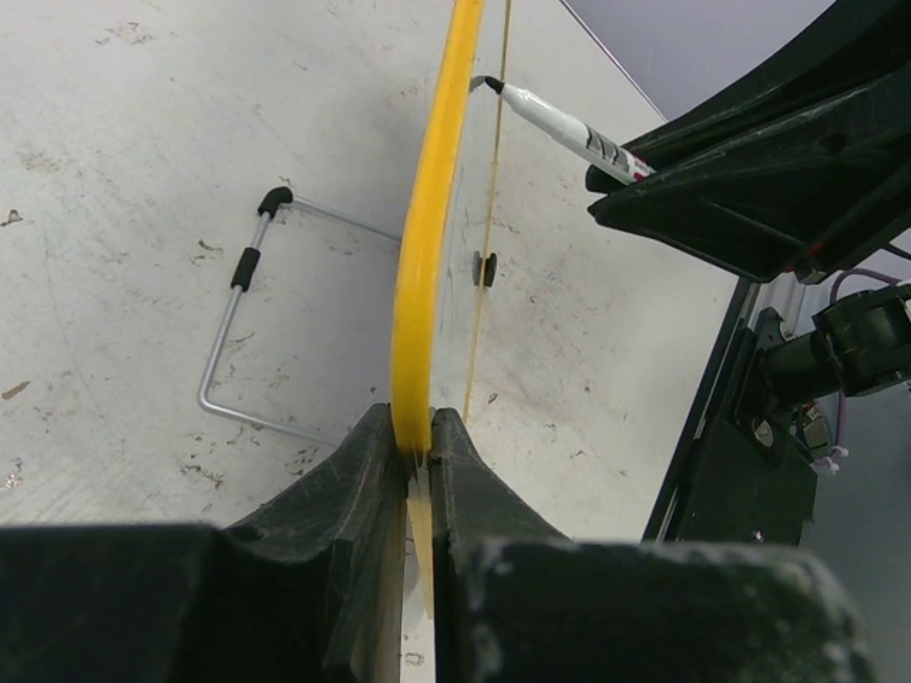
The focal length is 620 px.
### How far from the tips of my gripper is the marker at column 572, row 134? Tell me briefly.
From the fingertips, the distance to the marker at column 572, row 134 comes to 12.4 cm.

